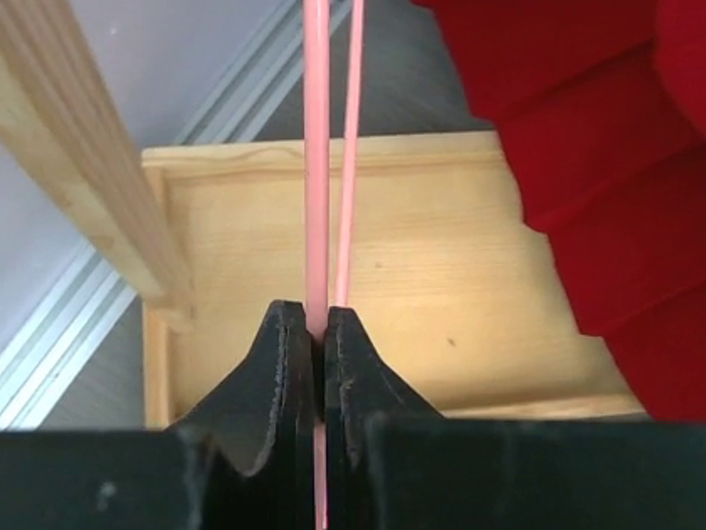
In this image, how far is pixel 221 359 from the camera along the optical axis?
1.719 feet

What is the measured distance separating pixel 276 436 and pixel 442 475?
0.04 metres

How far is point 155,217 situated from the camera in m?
0.33

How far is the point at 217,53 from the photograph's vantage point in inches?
22.45

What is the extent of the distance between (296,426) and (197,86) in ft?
1.75

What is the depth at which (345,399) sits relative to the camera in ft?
0.30

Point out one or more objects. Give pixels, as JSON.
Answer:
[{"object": "pink hanger", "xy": [316, 81]}]

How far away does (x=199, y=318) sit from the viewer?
1.737ft

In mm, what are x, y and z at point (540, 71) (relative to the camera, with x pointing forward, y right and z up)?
(439, 125, 129)

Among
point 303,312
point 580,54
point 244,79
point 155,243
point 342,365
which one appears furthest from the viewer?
point 244,79

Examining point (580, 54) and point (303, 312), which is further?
point (580, 54)

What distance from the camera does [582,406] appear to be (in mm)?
510

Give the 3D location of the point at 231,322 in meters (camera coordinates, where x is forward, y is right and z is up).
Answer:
(0.532, -0.098, -0.046)

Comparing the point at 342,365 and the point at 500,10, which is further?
the point at 500,10

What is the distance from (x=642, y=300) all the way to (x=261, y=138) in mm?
339

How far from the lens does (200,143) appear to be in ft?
1.92

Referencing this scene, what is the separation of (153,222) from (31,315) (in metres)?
0.27

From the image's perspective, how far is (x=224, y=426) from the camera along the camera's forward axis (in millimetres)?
80
